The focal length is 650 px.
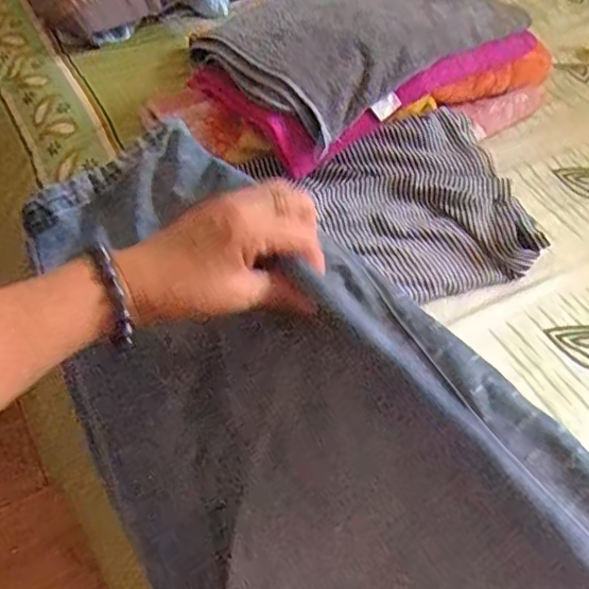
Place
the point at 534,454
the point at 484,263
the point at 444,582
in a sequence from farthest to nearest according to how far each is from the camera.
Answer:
the point at 484,263 → the point at 534,454 → the point at 444,582

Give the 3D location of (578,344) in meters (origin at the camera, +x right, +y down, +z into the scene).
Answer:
(0.224, 0.039, 0.514)

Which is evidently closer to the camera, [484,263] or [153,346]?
[153,346]

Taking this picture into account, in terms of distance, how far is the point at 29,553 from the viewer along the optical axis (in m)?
0.866

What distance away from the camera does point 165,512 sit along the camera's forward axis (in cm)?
43.8

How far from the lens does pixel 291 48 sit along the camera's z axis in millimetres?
567

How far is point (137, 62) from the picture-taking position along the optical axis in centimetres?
74.5

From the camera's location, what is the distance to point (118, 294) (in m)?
0.363

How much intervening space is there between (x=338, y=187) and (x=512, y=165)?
196mm

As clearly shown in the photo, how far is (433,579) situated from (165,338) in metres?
0.236

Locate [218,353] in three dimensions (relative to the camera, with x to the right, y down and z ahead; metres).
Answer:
(-0.053, 0.041, 0.453)

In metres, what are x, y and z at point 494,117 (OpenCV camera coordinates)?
(0.206, -0.184, 0.670)

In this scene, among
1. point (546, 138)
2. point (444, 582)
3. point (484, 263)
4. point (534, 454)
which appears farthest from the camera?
point (546, 138)

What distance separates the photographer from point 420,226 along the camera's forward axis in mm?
563

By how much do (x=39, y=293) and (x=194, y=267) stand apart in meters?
0.085

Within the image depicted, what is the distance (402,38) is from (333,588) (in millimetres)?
459

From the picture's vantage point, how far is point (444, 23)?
24.55 inches

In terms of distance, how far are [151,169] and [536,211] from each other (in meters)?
0.353

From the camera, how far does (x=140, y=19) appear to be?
29.23 inches

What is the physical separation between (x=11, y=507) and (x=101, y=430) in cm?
51.1

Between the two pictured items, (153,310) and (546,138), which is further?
(546,138)

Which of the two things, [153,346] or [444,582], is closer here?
[444,582]

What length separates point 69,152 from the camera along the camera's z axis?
63.5 cm
